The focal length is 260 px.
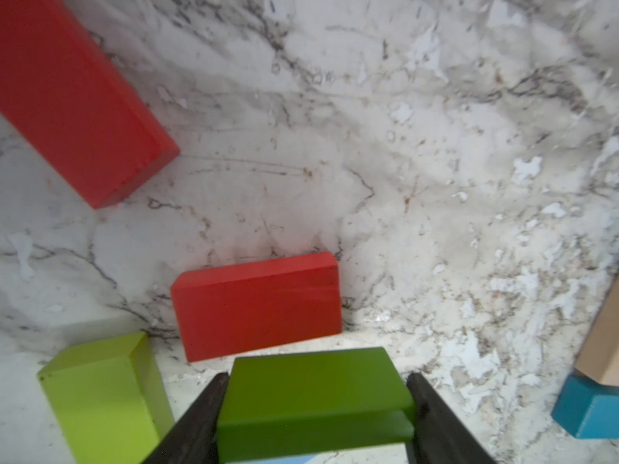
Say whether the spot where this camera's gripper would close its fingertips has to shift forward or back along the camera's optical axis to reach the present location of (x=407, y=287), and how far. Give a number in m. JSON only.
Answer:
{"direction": "forward", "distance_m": 0.031}

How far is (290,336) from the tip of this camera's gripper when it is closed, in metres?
0.018

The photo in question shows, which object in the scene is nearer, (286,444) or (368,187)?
(286,444)

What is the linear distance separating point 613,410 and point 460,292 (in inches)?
4.88

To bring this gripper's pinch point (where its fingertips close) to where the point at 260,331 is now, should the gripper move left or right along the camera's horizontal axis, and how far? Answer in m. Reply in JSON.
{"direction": "left", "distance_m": 0.020}

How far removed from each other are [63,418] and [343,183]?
13.3 cm

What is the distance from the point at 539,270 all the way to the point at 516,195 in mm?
44

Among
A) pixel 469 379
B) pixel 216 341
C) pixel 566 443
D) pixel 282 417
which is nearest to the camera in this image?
pixel 282 417

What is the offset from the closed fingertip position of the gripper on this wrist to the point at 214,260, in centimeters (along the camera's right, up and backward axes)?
(-4.1, 4.1, -1.3)

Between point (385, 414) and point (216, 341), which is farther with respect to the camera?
point (216, 341)

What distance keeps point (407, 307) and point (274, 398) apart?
0.259ft

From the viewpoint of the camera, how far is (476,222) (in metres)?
0.123

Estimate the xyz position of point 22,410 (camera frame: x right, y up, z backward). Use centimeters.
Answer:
(-11.9, -6.9, -10.8)

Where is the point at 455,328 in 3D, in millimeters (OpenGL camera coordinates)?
(77, -48, -135)

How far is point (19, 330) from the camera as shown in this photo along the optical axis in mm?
101

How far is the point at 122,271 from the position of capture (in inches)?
4.05

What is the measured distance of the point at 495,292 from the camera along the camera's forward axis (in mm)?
134

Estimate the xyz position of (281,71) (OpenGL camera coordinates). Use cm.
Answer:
(-1.0, 5.5, -9.7)

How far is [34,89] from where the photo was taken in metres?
0.074

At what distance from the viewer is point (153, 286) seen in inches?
4.17

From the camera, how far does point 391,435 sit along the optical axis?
0.247ft

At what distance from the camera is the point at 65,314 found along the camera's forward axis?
0.103 meters

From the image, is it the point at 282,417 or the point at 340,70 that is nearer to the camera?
the point at 282,417

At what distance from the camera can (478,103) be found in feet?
0.365

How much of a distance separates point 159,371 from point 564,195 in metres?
0.207

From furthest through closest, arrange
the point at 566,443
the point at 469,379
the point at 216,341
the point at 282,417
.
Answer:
1. the point at 566,443
2. the point at 469,379
3. the point at 216,341
4. the point at 282,417

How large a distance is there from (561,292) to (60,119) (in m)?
0.230
